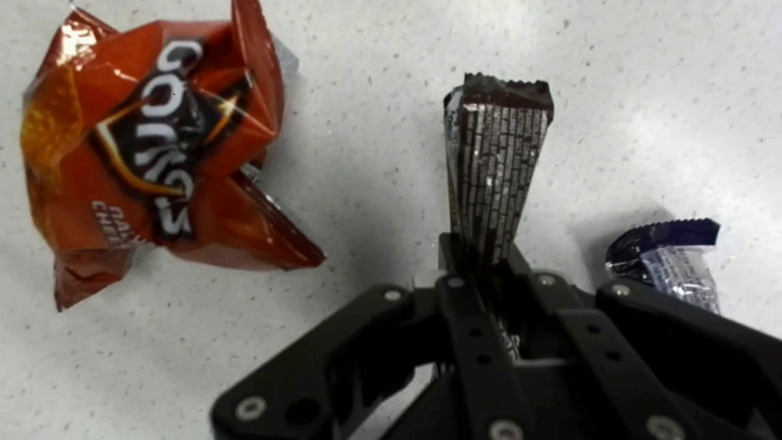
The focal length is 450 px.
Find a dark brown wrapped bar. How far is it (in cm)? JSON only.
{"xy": [504, 162], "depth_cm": 13.3}
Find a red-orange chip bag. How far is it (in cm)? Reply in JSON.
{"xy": [153, 153], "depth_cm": 14.2}
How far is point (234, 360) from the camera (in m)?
0.239
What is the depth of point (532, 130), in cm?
12.9
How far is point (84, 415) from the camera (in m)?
0.253
